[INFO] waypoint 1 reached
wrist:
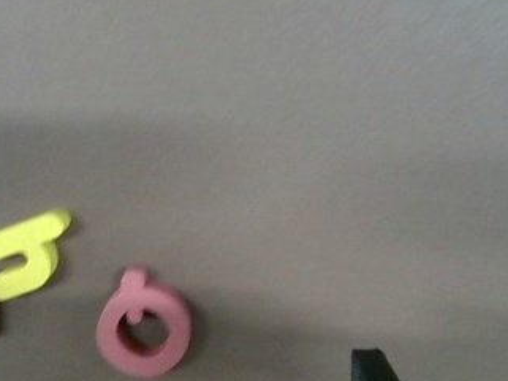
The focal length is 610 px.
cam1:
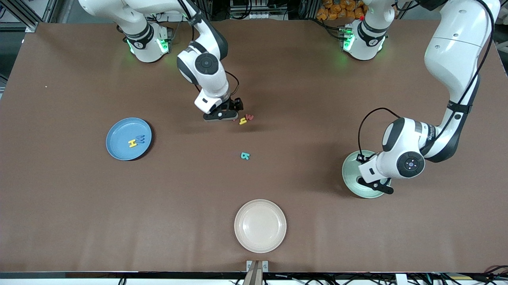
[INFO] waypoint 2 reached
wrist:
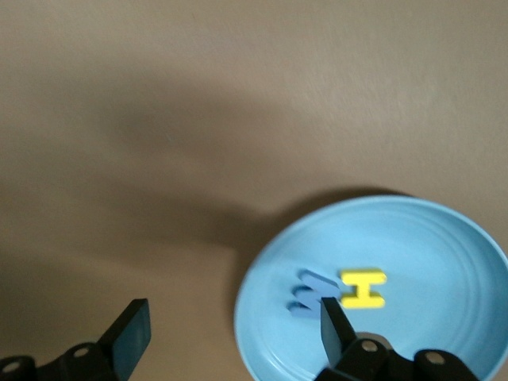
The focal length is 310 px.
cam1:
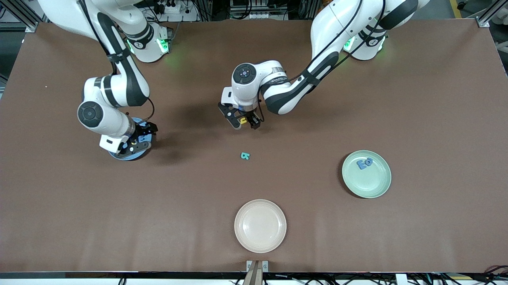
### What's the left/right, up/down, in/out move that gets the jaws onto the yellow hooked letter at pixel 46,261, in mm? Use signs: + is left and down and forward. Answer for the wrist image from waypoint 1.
45, -12, 47

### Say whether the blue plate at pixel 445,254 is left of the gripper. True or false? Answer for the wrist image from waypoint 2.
false

